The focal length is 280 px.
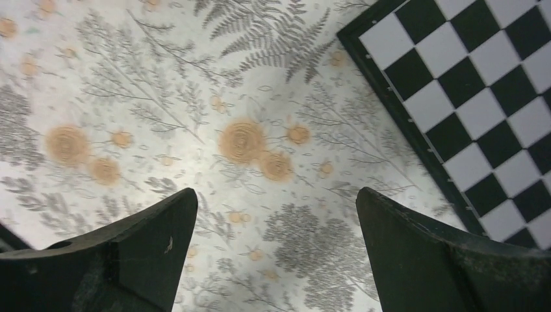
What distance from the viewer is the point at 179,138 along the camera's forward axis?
0.276 metres

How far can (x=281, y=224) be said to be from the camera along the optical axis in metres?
0.295

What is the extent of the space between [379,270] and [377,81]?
18.5 cm

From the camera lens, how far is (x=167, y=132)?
0.275m

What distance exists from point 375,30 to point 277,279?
266 millimetres

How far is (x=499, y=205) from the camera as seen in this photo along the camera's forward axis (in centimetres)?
27.7

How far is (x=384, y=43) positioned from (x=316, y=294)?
265 mm

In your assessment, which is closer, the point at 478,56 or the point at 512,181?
the point at 478,56

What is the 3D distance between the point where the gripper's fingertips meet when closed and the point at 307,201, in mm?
148

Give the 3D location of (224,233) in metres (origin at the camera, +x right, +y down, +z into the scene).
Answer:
(-0.056, 0.078, 0.295)

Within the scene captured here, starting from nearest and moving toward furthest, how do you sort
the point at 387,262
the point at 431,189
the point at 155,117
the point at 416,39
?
the point at 387,262 < the point at 416,39 < the point at 155,117 < the point at 431,189

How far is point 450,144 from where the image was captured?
26.5 centimetres

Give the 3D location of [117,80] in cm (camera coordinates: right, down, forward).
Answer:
(-15.2, -7.4, 26.5)

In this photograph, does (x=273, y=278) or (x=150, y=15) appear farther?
(x=273, y=278)

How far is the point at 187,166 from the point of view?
0.281m

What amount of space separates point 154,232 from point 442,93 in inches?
10.44

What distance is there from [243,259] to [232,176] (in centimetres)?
9.1

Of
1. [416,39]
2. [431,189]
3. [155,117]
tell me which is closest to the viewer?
[416,39]

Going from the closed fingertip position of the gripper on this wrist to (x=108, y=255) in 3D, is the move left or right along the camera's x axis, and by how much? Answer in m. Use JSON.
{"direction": "left", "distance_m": 0.044}

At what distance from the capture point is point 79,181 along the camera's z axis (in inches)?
11.02

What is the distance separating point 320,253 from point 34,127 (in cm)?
31.3

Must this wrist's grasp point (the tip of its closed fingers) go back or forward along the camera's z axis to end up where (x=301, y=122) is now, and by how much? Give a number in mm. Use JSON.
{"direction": "forward", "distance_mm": 128}

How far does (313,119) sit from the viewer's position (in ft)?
0.910

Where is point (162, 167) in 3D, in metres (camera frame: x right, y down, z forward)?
(-0.116, 0.008, 0.280)

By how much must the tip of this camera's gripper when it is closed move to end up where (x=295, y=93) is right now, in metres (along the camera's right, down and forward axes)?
(0.017, -0.082, 0.123)

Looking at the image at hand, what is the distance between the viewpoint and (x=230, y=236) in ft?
0.969
